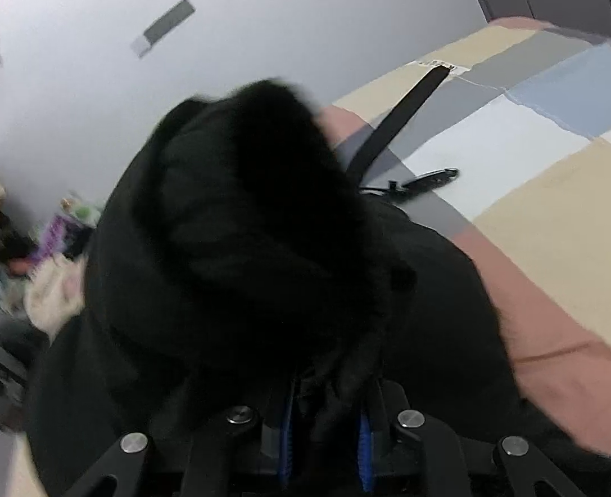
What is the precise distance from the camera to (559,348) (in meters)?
0.186

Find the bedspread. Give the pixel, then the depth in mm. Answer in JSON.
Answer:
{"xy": [610, 240], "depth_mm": 206}

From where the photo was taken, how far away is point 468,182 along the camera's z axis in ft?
1.140

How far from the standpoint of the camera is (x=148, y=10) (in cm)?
118.0

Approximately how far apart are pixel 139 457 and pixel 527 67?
2.124 feet

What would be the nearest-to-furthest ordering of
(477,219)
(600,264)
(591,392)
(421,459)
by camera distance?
(421,459) < (591,392) < (600,264) < (477,219)

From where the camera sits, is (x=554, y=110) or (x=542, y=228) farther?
(x=554, y=110)

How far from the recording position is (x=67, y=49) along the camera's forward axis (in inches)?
46.73

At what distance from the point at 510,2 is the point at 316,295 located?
1.690m

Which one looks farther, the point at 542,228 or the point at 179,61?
the point at 179,61

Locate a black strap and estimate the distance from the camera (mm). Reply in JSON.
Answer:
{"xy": [402, 116], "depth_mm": 513}

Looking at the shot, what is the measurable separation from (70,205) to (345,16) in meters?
1.712

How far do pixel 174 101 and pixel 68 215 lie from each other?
88.9 cm

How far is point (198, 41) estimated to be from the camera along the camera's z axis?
1.319 meters

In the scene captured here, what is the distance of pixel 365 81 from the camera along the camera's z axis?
1531mm

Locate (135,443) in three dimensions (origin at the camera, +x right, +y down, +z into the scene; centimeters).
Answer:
(-4.0, 4.4, 6.3)

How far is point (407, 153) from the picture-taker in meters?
0.448

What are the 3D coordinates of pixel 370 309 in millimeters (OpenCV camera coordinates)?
(19, 18, 100)

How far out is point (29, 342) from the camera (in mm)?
1394
